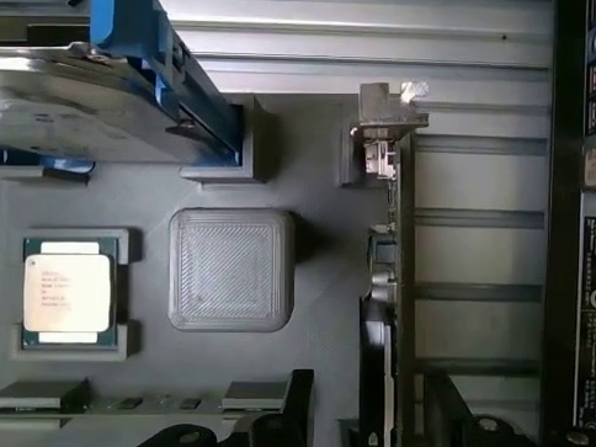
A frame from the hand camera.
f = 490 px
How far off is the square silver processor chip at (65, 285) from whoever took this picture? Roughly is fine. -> approx. 9 in
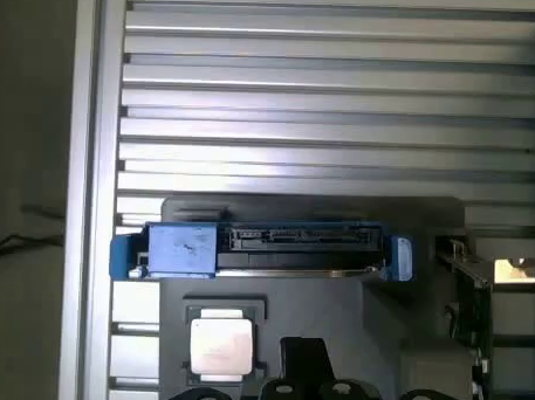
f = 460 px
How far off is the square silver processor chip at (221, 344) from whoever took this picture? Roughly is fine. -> approx. 12 in
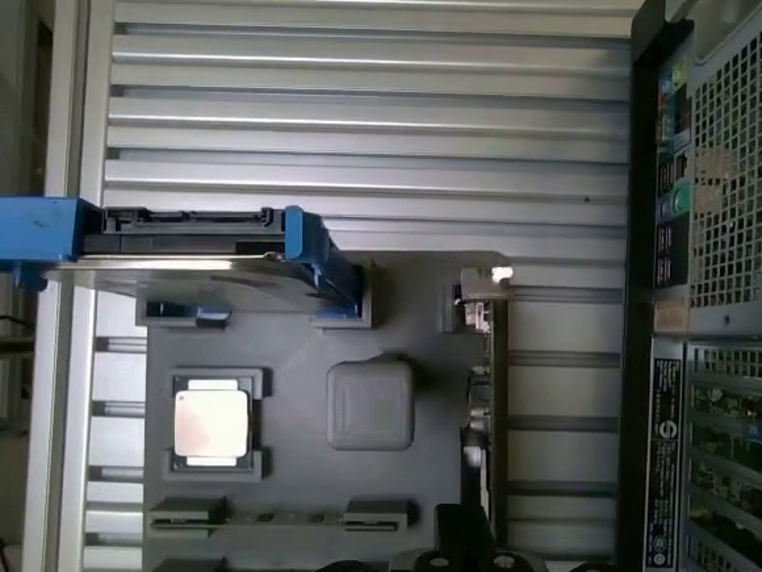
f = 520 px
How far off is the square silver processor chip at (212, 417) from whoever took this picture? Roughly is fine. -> approx. 12 in
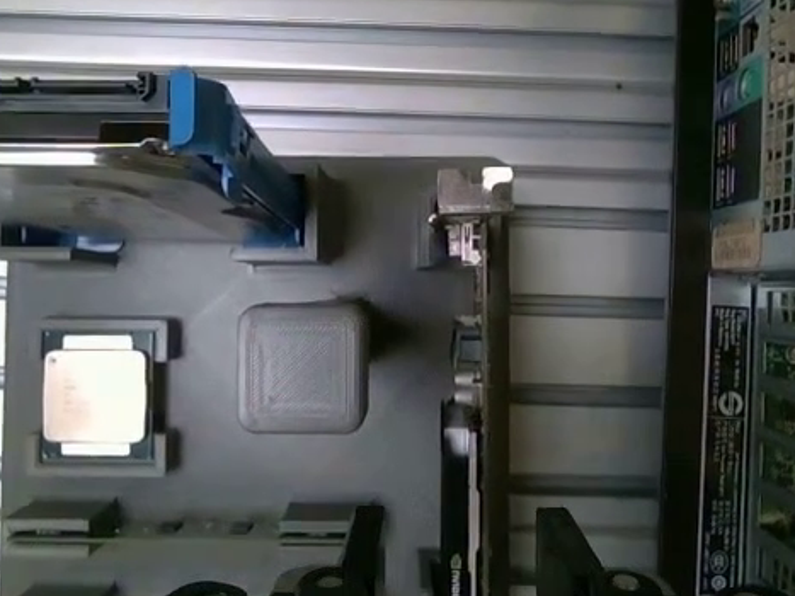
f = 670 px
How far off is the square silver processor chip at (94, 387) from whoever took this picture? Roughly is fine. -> approx. 11 in
